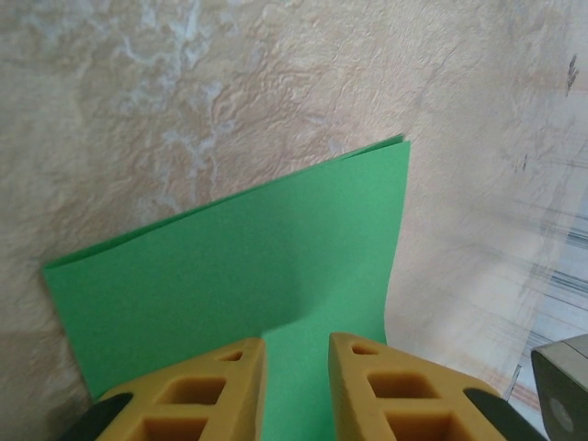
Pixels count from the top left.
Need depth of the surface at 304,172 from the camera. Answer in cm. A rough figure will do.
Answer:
8 centimetres
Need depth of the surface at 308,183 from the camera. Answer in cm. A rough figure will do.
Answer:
9 centimetres
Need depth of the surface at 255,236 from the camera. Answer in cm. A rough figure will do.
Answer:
8 centimetres
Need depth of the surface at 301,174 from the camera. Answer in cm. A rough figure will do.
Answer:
8 centimetres
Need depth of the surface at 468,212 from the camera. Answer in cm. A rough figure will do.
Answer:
18 centimetres
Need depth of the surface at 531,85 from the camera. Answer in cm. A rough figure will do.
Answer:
18 centimetres
